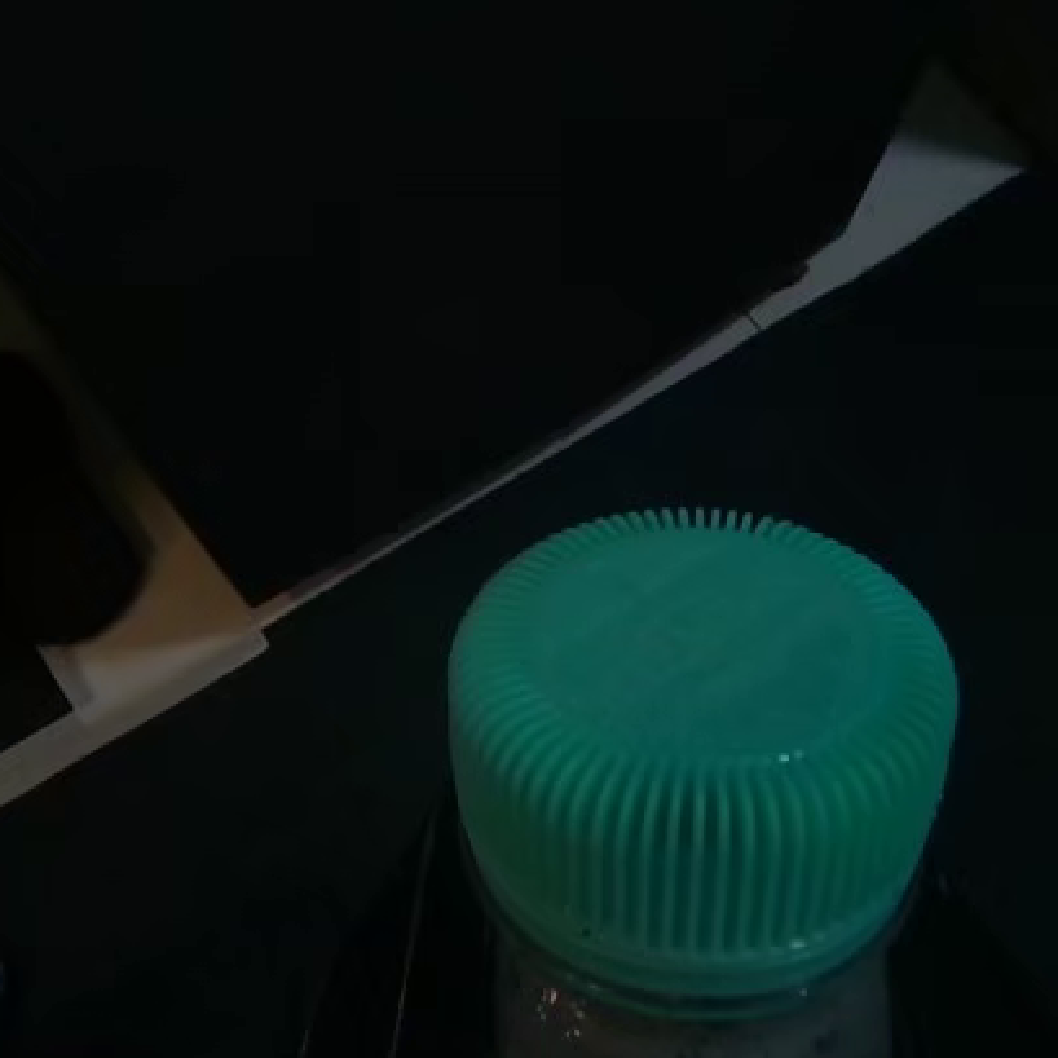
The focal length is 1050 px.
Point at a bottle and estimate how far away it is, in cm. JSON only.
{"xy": [697, 754], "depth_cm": 6.1}
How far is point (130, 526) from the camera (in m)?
0.578
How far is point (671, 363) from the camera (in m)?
0.623
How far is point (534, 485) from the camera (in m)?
0.594
